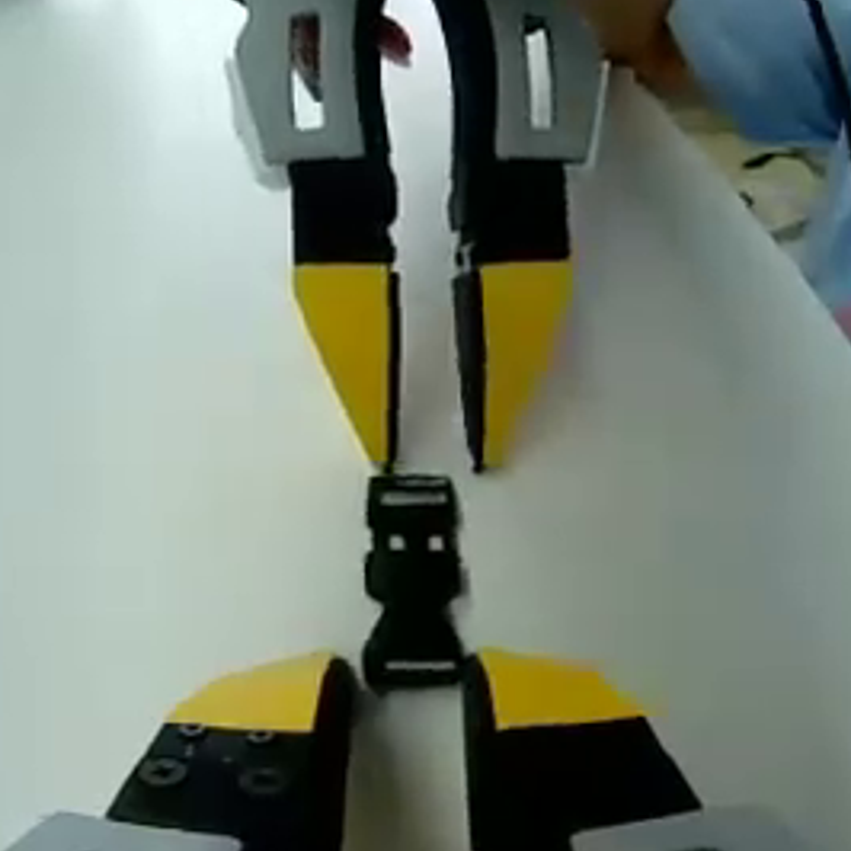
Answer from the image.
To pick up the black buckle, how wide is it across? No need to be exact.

2 centimeters

